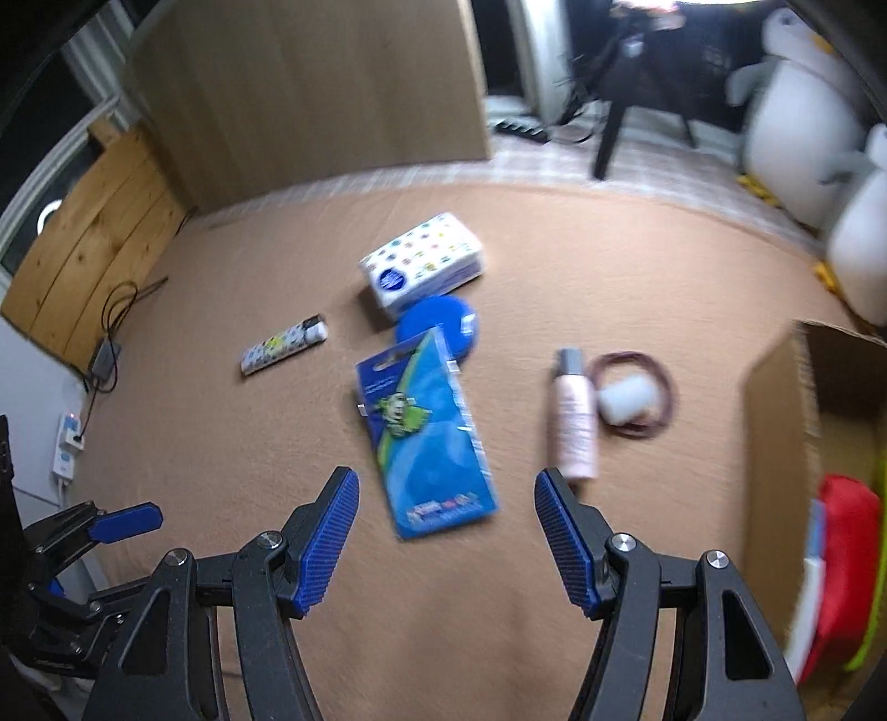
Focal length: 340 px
What's the distance from my viewpoint to the blue packet at x=429, y=454?
1) 34.5 centimeters
2) 137.4 centimeters
3) 68.9 centimeters
4) 17.3 centimeters
=> 4
